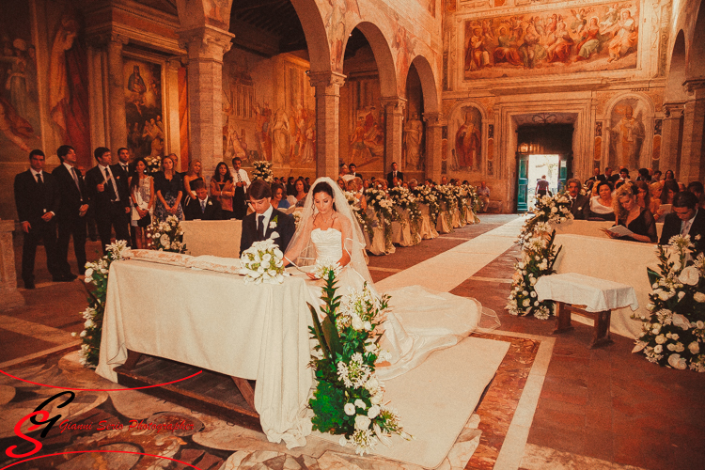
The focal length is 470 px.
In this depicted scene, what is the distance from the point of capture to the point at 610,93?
62.4 ft

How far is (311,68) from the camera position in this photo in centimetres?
1244

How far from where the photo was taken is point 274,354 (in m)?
2.93

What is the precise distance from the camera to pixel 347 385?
9.20 feet

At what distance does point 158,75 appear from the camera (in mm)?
14453

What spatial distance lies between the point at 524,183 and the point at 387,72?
9.56 meters

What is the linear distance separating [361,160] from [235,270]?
19.7 meters

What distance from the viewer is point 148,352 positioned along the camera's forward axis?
11.8ft

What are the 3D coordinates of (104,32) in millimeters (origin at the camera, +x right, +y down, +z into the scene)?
(-6532, -5342, 12289)

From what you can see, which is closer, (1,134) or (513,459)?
(513,459)

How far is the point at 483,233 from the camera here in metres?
14.1

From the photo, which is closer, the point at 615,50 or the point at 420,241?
the point at 420,241

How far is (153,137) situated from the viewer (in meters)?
14.4

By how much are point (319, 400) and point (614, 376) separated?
2.61 metres

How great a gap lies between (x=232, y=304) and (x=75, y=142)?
11700 millimetres

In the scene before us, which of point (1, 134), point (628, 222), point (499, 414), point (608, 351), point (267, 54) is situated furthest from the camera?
point (267, 54)

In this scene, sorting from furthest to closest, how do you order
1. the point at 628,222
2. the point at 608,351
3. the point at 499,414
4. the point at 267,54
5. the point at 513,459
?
the point at 267,54 → the point at 628,222 → the point at 608,351 → the point at 499,414 → the point at 513,459

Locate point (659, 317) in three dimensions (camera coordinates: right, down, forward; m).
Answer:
(2.77, 0.74, 4.20)

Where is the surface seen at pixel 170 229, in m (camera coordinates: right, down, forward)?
(-2.23, -0.06, 5.72)

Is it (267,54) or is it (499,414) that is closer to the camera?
(499,414)

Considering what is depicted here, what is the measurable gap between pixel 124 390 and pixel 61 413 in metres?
0.45

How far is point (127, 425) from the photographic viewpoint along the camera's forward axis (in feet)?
10.2

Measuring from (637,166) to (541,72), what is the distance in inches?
218
